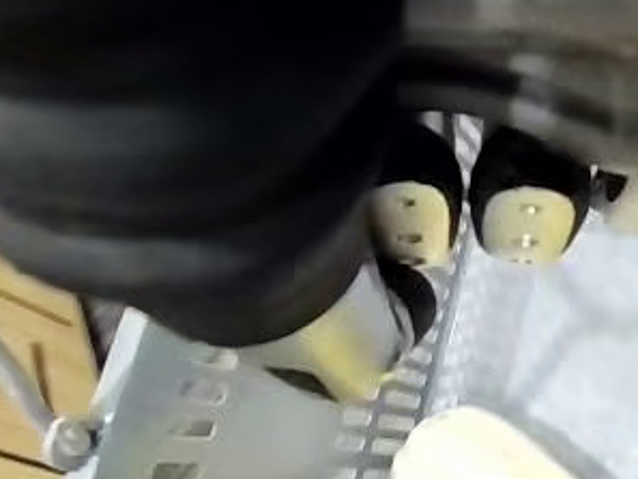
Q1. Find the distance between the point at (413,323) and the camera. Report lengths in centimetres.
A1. 11.3 cm

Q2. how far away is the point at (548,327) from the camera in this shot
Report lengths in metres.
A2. 0.325 m

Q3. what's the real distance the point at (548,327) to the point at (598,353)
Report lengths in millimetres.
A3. 29 mm

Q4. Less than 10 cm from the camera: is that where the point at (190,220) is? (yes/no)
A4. yes

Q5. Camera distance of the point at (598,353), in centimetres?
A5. 30.7 cm

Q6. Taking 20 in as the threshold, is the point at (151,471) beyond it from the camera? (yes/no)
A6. no

